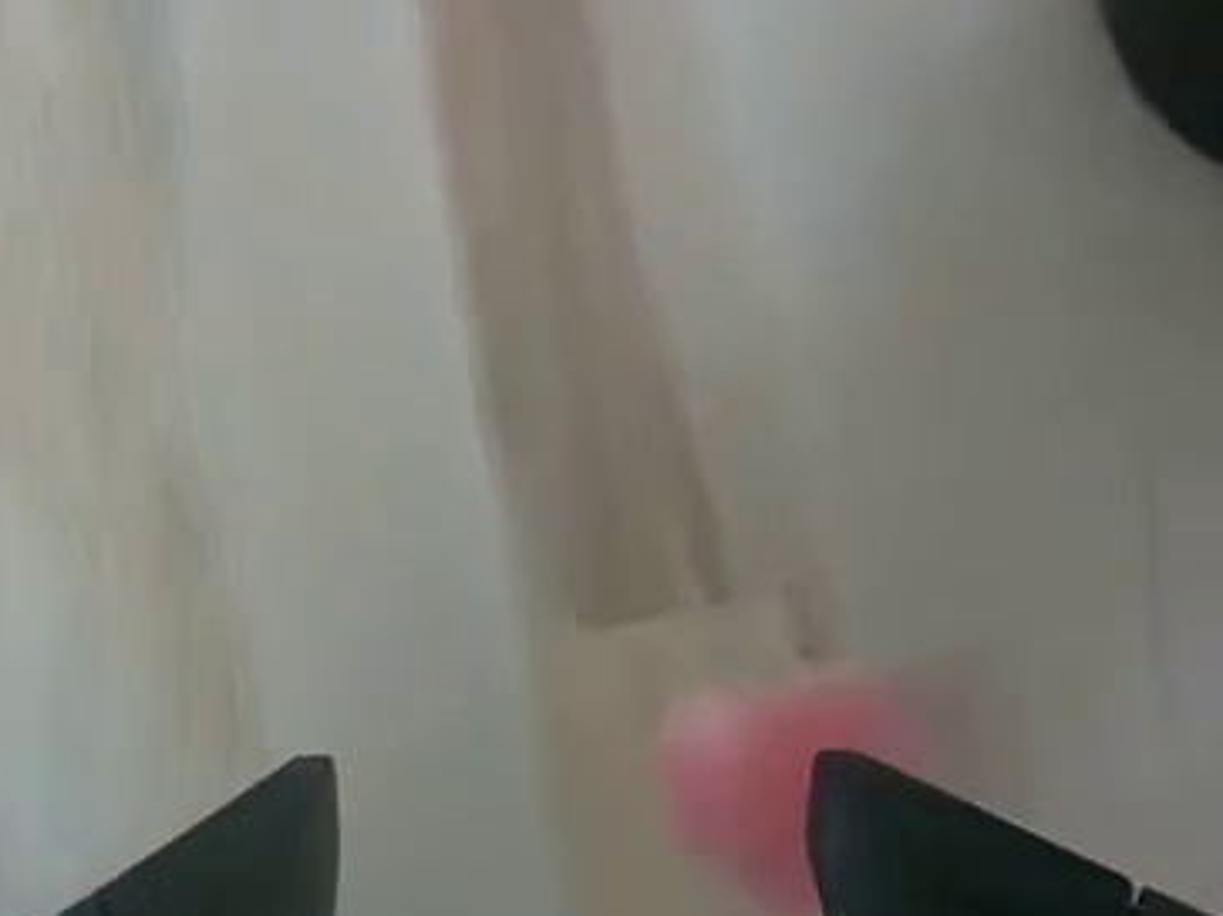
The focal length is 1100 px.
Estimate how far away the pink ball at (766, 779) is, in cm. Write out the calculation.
True size ~ 3.0 cm
Opposite edges: (711, 856), (837, 681)
Size in the image = sqrt((837 - 711)**2 + (856 - 681)**2) = 216 px
Distance from the camera = focal length * true size / size in the image = 1100 * 3.0 / 216 = 15.3 cm
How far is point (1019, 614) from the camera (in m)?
0.146
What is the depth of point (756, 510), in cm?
15.5
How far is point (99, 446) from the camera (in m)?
0.181
